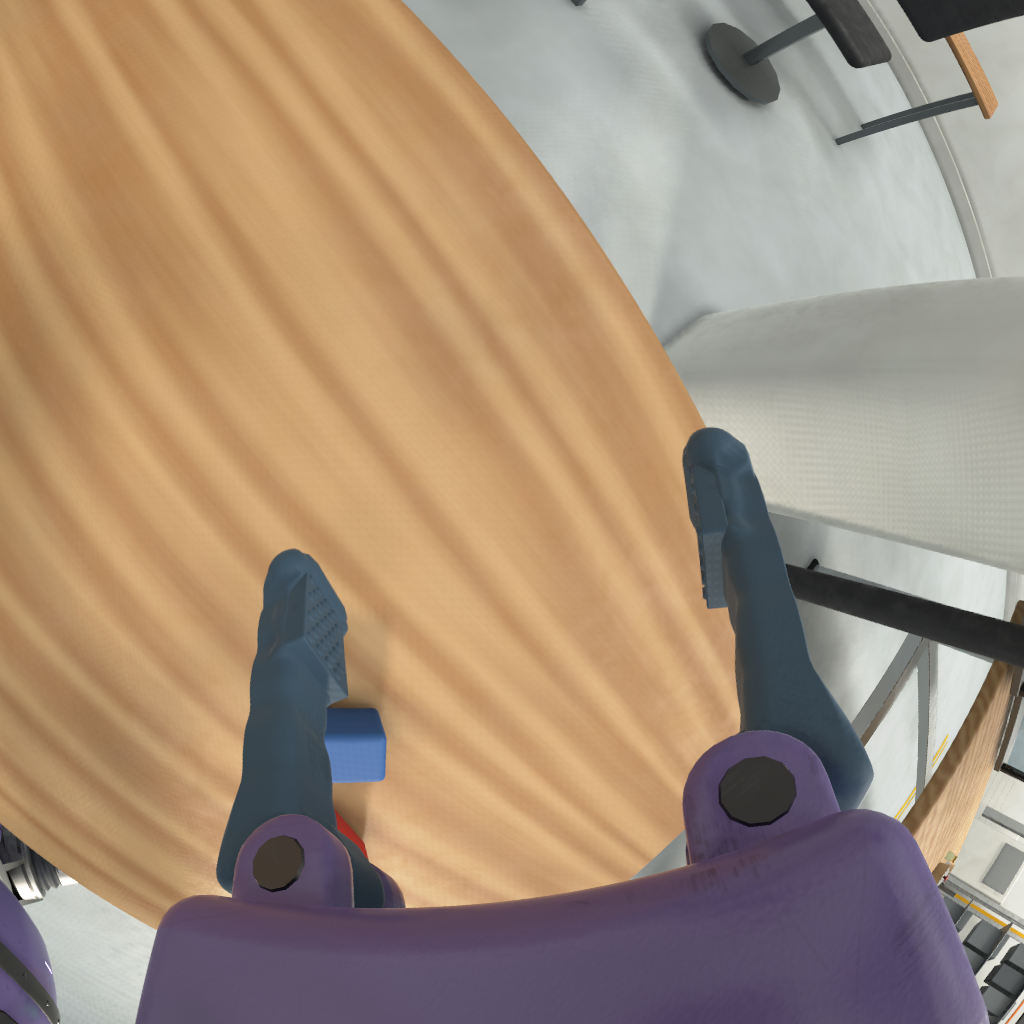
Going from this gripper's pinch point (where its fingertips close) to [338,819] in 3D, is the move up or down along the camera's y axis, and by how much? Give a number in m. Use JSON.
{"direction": "down", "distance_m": 0.224}

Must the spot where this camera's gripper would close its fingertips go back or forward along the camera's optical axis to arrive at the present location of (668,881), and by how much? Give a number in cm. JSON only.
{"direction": "back", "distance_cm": 10.1}

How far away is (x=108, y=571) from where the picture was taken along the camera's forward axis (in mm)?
244

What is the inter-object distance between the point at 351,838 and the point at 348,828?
1.0cm

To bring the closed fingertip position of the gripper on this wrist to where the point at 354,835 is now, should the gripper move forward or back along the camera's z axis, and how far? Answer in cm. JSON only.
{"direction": "forward", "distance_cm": 18.9}

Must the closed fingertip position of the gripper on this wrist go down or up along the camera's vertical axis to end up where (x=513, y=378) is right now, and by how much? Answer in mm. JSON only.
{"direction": "up", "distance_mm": 94}

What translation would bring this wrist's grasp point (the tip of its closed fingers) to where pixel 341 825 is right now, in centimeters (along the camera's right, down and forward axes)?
(-12.4, 22.7, 17.7)

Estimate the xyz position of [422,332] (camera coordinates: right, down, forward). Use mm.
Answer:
(-56, -112, 298)

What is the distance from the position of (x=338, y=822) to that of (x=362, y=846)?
0.122 feet

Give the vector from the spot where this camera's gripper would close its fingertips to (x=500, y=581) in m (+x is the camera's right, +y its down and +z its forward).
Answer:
(-0.005, 0.042, 0.212)

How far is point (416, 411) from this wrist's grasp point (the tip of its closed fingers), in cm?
19.2

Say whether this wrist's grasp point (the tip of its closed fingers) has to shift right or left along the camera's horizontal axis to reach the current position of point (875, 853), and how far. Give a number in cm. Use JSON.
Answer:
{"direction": "right", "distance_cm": 3.4}

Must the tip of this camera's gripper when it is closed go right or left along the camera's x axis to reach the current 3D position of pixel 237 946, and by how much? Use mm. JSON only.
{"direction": "left", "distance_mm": 26}

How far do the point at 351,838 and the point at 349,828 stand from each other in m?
0.01

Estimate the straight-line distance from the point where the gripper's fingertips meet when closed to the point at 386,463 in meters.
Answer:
0.19

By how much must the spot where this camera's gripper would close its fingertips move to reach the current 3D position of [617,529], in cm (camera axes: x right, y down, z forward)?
(8.3, 0.8, 24.2)

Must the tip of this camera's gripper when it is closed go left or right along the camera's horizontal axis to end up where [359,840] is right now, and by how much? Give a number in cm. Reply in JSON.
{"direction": "left", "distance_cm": 11.7}

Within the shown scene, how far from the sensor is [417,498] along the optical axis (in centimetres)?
31.5

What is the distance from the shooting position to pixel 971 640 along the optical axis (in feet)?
1.90

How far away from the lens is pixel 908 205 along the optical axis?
5.570 feet
